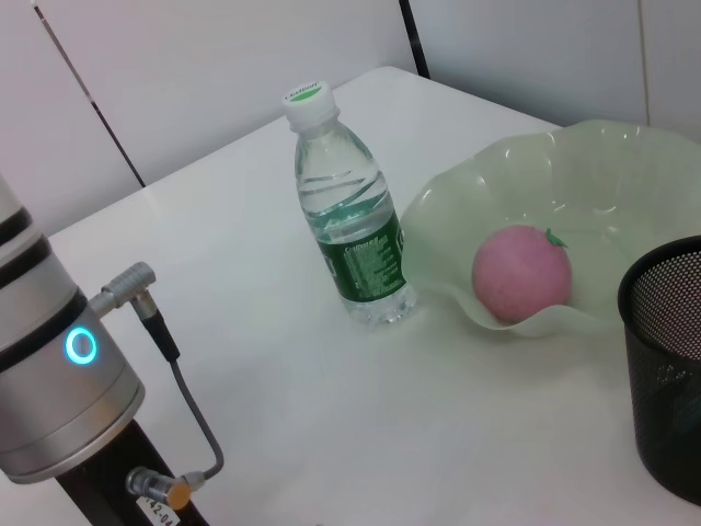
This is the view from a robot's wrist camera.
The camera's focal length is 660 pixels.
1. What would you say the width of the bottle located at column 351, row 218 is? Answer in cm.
5.8 cm.
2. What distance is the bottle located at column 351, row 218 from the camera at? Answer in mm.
432 mm.
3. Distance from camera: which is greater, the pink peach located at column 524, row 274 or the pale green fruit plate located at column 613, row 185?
The pale green fruit plate.
